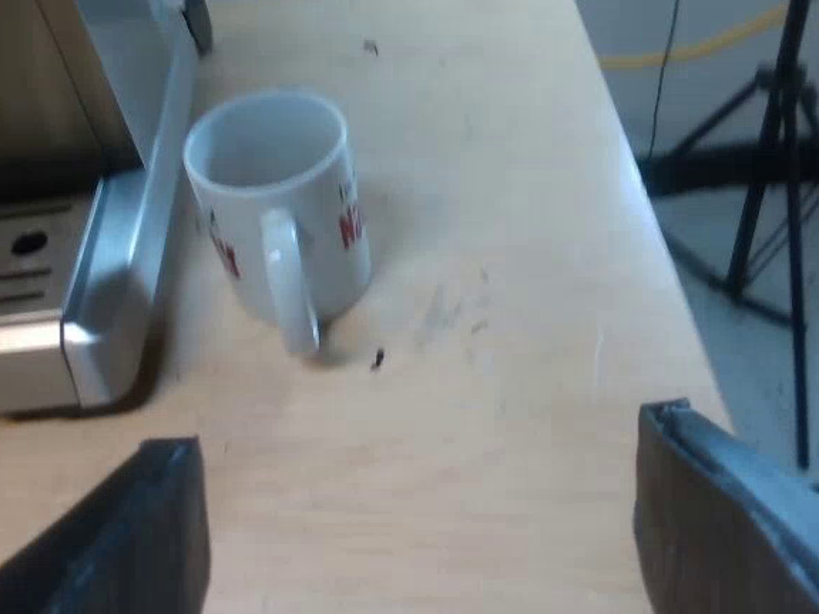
**Question:** How wide do my fingers need to spread to hold the white mug @ (282, 210) (cm)?
**Answer:** 7.6 cm

**Question:** If you measured from the camera, would the tripod stand @ (752, 204) or the white mug @ (282, 210) be closer?
**Answer:** The white mug

**Question:** What's the overall length of the white mug @ (282, 210) (cm)?
**Answer:** 14.0 cm

